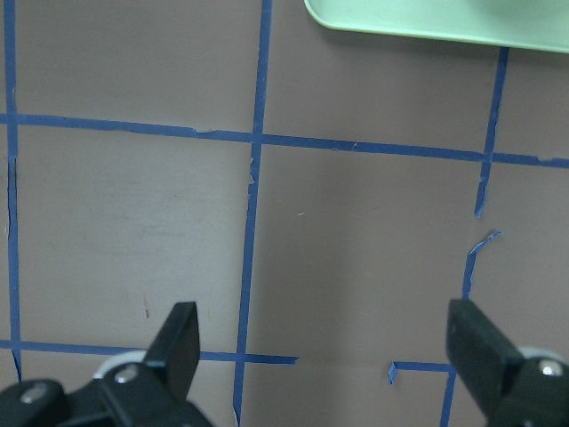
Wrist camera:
Operator check: the green tray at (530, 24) left or right of TCP?
From what I can see, right.
At what distance from the camera does the green tray appear (millimetres)?
I'd estimate 410 millimeters.
